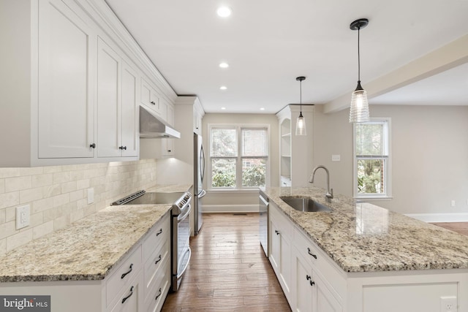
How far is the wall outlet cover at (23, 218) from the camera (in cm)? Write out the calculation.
Opposite edges: (22, 205), (22, 228)
True size ≈ 13.1 cm
Size in pixels = 228 - 205 = 23 px
Focal length ≈ 220 px
Depth = focal length · true size / size in pixels = 220 · 13.1 / 23 = 125.3 cm
